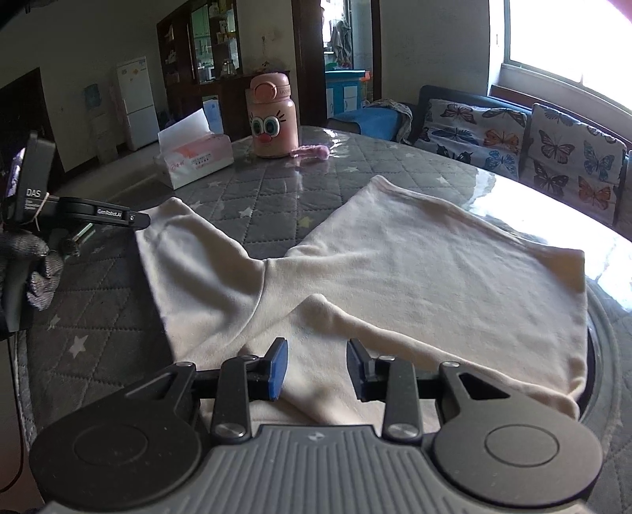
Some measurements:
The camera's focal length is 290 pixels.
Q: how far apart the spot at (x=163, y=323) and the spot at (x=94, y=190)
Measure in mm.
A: About 3591 mm
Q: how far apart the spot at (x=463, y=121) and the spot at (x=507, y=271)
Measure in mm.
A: About 1545 mm
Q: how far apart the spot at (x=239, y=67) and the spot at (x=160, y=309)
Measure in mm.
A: About 3299 mm
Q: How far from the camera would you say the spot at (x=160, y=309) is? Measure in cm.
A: About 21.8 cm
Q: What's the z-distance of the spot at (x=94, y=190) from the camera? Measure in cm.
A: About 261.5 cm
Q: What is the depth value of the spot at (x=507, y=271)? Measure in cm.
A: About 24.6 cm
